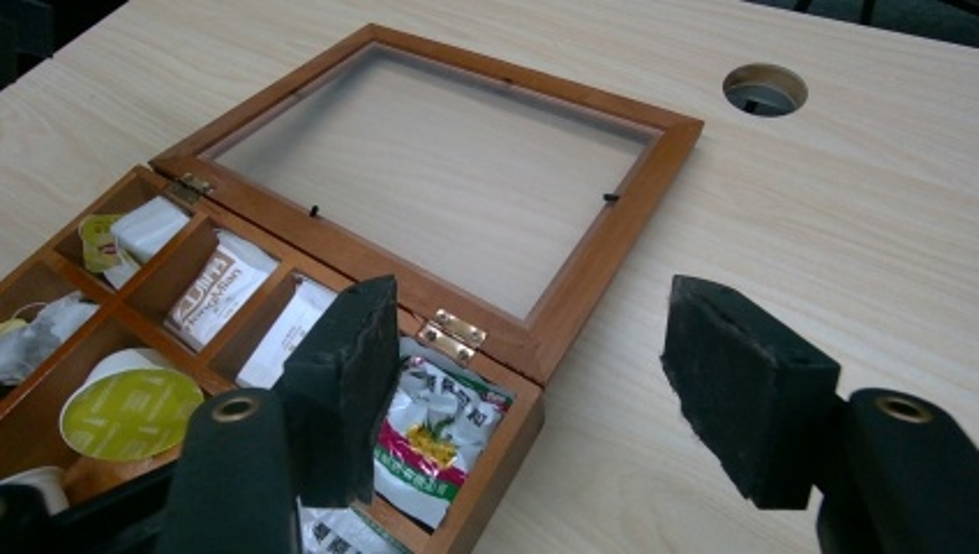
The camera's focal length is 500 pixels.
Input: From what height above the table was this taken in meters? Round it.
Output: roughly 0.24 meters
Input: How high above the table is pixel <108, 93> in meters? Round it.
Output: roughly 0.00 meters
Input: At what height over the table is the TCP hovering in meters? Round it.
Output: roughly 0.14 meters
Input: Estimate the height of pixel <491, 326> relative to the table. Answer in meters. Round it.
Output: roughly 0.05 meters
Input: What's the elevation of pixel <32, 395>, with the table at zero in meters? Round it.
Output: roughly 0.05 meters
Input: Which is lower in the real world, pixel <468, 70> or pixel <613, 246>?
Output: pixel <468, 70>
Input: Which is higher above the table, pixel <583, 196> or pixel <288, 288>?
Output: pixel <288, 288>
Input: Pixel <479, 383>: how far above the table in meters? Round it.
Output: roughly 0.05 meters
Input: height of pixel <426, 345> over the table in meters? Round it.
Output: roughly 0.05 meters
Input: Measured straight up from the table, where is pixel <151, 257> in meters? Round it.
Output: roughly 0.05 meters
